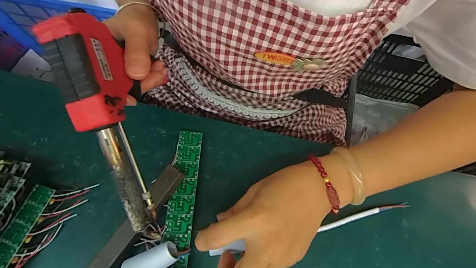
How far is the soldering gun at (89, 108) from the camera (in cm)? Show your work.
Edges: (65, 12), (153, 219)
True size ≈ 18.6 cm
Size in the image = √((153 - 65)² + (219 - 12)²) = 225 px
Focal length ≈ 220 px
Depth = focal length × true size / size in the image = 220 × 18.6 / 225 = 18.2 cm
